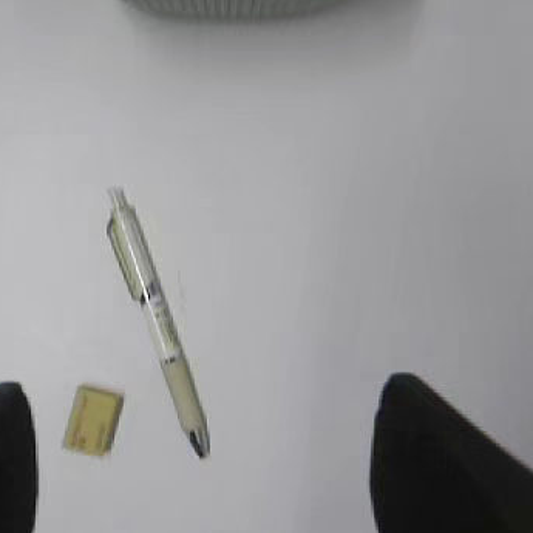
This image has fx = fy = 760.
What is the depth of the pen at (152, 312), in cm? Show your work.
Physical size ~ 14.4 cm
Edges: (111, 191), (203, 458)
Size in the image = sqrt((203 - 111)**2 + (458 - 191)**2) = 282 px
Depth = focal length * physical size / size in the image = 760 * 14.4 / 282 = 38.8 cm
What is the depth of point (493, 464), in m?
0.091
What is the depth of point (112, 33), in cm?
39.0
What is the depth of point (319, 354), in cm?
39.0
